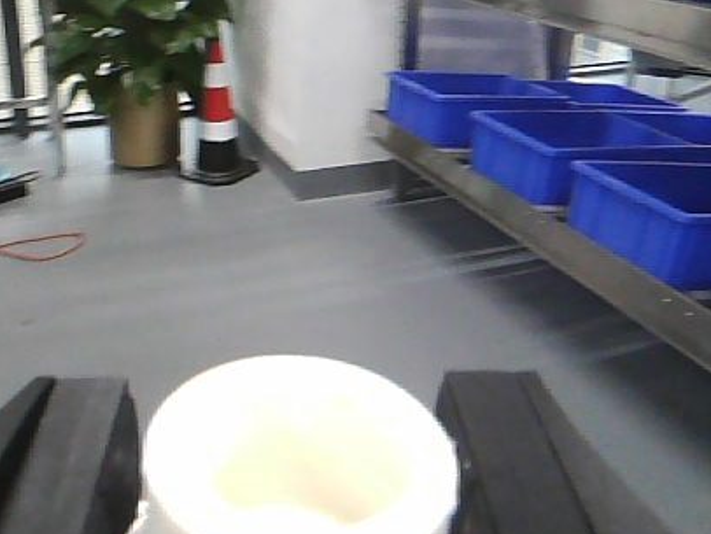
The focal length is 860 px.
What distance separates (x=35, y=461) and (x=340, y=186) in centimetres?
284.2

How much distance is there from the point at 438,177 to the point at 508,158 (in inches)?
11.59

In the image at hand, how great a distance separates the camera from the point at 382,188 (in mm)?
2985

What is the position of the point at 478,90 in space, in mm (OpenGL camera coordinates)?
(389, 559, -2740)

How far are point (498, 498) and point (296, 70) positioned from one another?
2710 millimetres

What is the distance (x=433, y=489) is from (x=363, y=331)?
2.106 m

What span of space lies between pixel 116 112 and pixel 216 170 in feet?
1.344

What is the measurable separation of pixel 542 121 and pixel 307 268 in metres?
0.765

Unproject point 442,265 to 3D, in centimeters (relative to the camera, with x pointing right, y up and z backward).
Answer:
(24.7, 0.7, -253.6)

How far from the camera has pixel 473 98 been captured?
243.6 cm

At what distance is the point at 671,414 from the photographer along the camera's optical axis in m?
1.979

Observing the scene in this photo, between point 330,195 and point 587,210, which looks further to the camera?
point 330,195

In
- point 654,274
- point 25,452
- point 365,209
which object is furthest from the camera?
point 365,209

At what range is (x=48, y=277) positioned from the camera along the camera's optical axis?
2.364m

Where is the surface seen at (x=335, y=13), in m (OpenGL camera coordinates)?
(-0.060, 0.798, -2.665)

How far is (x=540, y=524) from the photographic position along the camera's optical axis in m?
0.090

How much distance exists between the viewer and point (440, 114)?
242.1 cm

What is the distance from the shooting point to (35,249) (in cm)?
251.5

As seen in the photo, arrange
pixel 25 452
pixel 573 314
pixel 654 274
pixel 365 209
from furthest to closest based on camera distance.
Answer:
pixel 365 209, pixel 573 314, pixel 654 274, pixel 25 452

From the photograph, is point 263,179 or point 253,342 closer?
point 253,342

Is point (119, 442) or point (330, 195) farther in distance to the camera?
point (330, 195)

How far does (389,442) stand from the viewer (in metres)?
0.108

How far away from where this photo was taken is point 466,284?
8.024 ft
